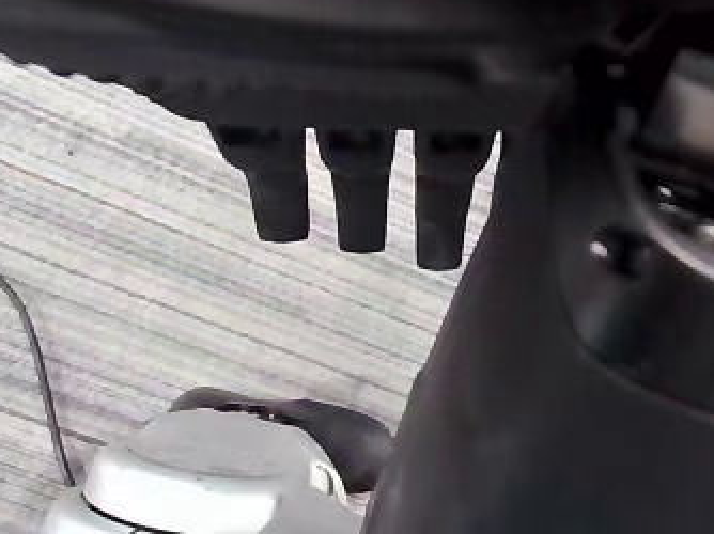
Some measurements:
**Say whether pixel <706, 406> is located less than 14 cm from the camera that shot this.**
yes

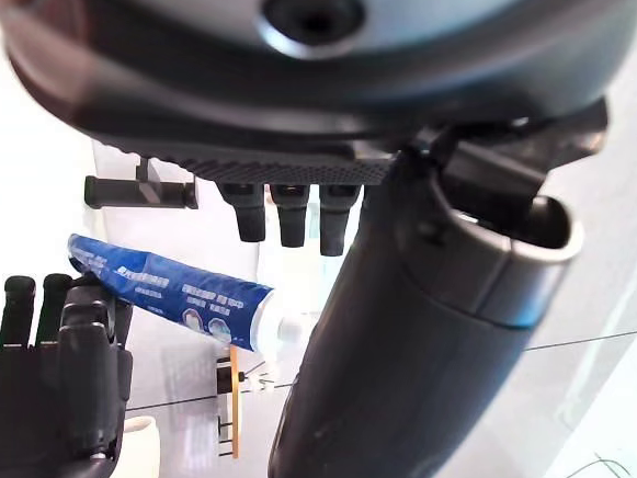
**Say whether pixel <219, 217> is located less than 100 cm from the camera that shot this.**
yes

